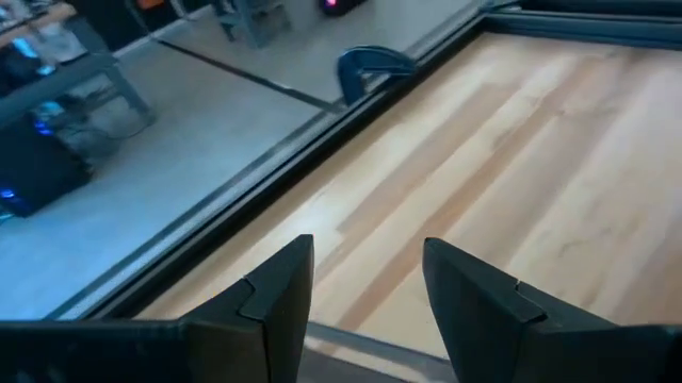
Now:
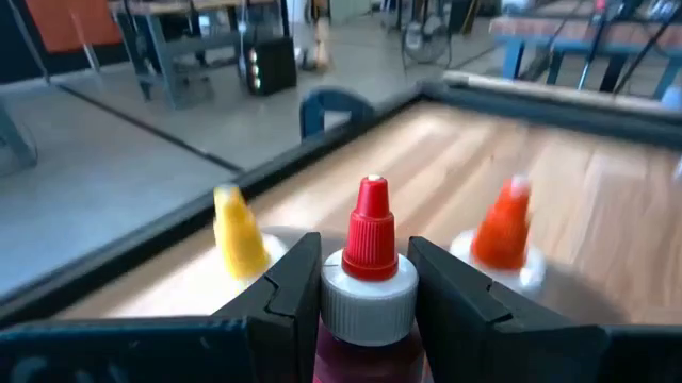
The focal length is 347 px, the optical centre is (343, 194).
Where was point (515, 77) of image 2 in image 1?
out of view
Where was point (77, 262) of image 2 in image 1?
[139, 275]
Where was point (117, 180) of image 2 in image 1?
[217, 127]
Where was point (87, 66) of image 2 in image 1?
[178, 16]
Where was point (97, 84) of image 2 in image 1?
[189, 33]
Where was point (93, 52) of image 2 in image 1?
[180, 1]
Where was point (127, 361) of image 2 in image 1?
on the gripper
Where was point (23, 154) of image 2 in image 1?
[145, 114]
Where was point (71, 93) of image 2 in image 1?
[170, 46]
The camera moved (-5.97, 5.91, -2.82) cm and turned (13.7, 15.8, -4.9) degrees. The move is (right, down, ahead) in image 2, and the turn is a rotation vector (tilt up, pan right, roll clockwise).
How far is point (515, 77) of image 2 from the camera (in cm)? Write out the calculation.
Same point in image 1: out of view, so can't triangulate
Depth by eye ≈ 133.4 cm
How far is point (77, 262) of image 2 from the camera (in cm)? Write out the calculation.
Same point in image 1: (139, 275)
Lens distortion: small
With the camera's turn undone = (139, 275) rotated by (-13.7, -15.8, 4.9) degrees = (-67, 376)
Disparity in x = -67 - 77 = -144 px
Pixels from centre = -67 - 343 = -410 px
Depth = (focal length * move right - pixels from centre * move ahead) / disparity = (347 * (-5.97) - (-410) * (-2.82)) / (-144) = (-2071.59 - 1156.2) / (-144) = -3227.79 / (-144) = 22.4 cm
